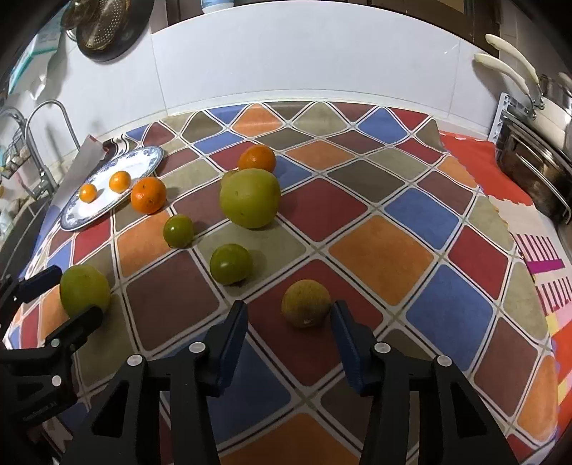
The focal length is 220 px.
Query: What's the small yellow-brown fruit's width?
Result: 2.7 cm
